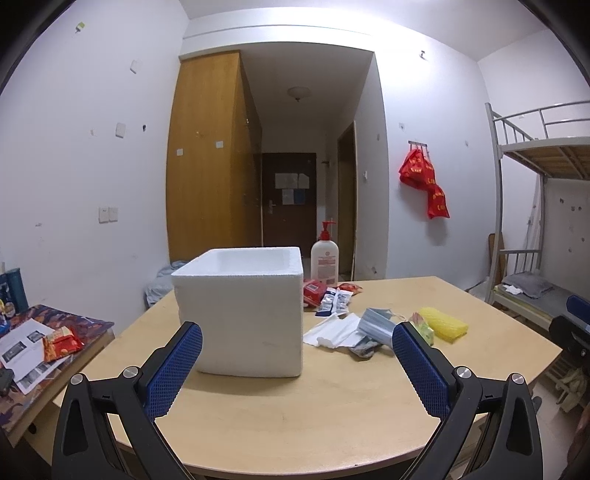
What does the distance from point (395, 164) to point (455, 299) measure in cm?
145.1

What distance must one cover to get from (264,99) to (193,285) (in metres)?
3.32

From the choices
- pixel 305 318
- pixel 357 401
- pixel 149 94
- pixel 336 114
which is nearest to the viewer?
pixel 357 401

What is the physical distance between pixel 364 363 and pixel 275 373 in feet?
0.47

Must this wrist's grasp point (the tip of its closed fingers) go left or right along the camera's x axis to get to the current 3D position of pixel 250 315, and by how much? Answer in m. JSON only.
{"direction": "left", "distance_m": 0.058}

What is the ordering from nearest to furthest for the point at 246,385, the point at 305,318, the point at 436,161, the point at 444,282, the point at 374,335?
1. the point at 246,385
2. the point at 374,335
3. the point at 305,318
4. the point at 444,282
5. the point at 436,161

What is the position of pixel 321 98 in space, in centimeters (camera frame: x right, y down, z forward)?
(34.7, -221.5, 259.6)

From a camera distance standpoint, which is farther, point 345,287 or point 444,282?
point 444,282

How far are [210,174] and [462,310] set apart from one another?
1.84 m

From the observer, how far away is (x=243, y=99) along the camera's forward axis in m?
1.95

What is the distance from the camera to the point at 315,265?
0.63 metres

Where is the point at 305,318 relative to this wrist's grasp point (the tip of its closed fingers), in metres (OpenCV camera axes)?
(0.020, 0.102, 0.367)

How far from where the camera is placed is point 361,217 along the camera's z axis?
2.39m

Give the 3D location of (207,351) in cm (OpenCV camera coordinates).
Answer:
(-12.9, 13.6, 28.9)

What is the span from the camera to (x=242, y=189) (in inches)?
87.38

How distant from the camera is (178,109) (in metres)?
1.51

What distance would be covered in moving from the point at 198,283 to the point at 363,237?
225.5 centimetres

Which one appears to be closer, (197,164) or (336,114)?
(197,164)

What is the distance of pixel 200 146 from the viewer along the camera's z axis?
5.293ft

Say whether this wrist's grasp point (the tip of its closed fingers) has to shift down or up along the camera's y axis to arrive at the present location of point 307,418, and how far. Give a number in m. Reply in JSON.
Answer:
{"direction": "down", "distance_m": 0.161}

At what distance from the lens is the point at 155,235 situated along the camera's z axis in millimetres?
1536

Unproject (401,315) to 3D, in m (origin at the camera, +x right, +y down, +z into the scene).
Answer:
(0.247, 0.137, 0.483)

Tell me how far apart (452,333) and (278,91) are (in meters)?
3.19

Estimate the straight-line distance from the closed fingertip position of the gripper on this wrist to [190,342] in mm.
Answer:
62

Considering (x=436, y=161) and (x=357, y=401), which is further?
(x=436, y=161)

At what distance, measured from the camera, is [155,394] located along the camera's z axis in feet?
0.19

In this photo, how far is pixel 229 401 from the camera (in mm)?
248
